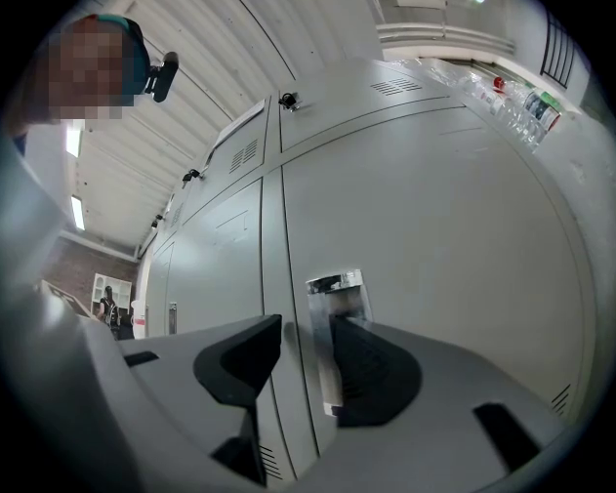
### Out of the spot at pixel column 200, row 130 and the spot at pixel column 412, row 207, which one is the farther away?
Between the spot at pixel column 200, row 130 and the spot at pixel column 412, row 207, the greater distance from the camera belongs to the spot at pixel column 200, row 130.

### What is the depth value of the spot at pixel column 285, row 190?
From the lens, the spot at pixel column 285, row 190 is about 151 mm away.

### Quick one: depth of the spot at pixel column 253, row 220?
The distance from the camera to the spot at pixel column 253, row 220 is 161 mm.

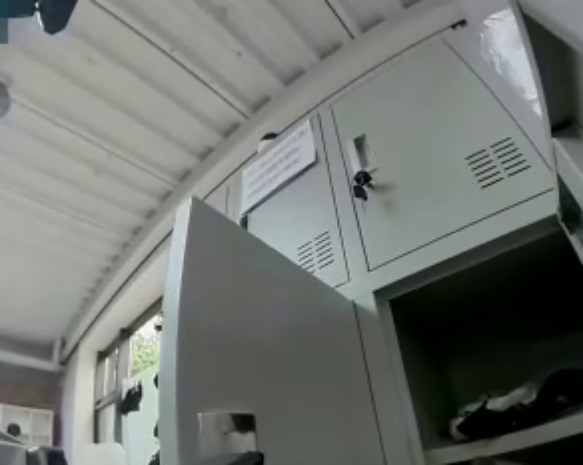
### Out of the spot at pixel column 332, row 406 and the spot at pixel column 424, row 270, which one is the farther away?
Between the spot at pixel column 332, row 406 and the spot at pixel column 424, row 270, the greater distance from the camera belongs to the spot at pixel column 424, row 270.

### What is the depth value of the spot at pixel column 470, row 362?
From the lens, the spot at pixel column 470, row 362 is about 516 mm away.

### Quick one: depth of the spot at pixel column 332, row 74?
The distance from the camera to the spot at pixel column 332, row 74 is 1490 mm.

